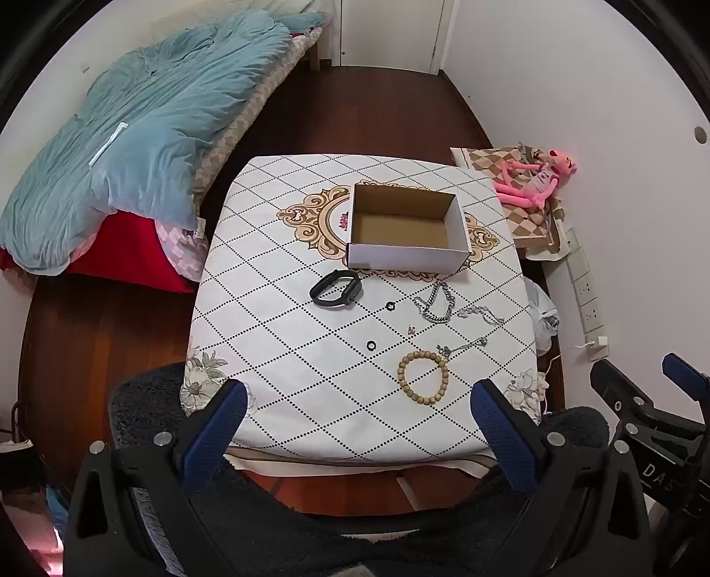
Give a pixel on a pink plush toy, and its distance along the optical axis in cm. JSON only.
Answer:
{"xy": [535, 178], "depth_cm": 73.0}

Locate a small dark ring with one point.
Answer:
(371,345)

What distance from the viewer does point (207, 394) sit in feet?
1.099

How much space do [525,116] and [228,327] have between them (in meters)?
1.341

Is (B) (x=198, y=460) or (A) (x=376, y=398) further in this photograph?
(A) (x=376, y=398)

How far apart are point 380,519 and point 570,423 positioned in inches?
12.92

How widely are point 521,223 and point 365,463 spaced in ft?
2.789

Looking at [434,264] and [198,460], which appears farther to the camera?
[434,264]

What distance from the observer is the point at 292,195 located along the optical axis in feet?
1.578

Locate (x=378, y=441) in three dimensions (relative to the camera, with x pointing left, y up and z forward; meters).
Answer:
(-0.029, -0.185, 0.326)

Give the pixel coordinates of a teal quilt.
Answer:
[147, 133]

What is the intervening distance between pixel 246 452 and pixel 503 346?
41.9 centimetres

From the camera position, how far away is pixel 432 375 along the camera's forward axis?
365 mm

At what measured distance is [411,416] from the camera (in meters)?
0.342

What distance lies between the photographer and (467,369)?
0.370 metres

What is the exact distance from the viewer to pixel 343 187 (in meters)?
0.493

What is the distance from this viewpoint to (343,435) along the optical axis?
0.328 meters

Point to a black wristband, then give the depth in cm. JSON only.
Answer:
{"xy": [337, 289], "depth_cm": 41.0}

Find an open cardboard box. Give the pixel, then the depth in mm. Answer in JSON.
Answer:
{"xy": [408, 258], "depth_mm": 385}

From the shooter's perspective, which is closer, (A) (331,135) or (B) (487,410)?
(B) (487,410)

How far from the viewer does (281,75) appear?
0.833m

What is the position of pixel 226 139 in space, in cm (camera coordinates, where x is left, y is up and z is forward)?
(35.2, 44.0, 58.3)

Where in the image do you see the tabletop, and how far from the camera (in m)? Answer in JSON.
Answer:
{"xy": [284, 355], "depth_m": 0.367}
